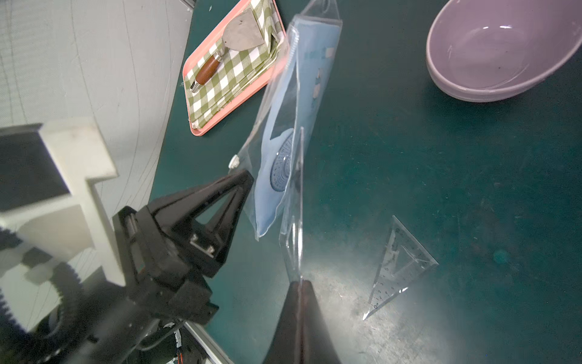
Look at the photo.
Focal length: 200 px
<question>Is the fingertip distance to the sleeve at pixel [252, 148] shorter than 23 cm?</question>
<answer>Yep</answer>
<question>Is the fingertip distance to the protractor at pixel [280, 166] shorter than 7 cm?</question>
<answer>Nope</answer>
